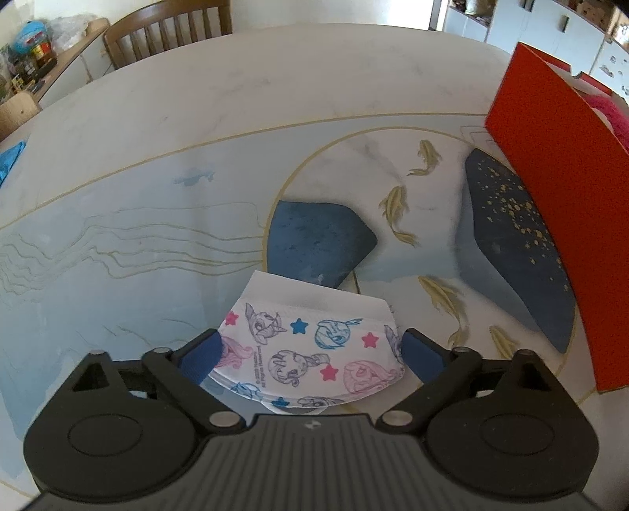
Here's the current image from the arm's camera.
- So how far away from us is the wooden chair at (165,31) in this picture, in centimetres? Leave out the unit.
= 70.1
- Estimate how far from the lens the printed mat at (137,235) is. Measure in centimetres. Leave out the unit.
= 19.3
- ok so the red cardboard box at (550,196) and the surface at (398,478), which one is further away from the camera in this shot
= red cardboard box at (550,196)
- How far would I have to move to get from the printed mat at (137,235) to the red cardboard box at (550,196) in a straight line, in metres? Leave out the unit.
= 0.332
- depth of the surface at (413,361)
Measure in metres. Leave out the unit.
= 0.119
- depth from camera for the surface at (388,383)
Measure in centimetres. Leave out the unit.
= 14.4
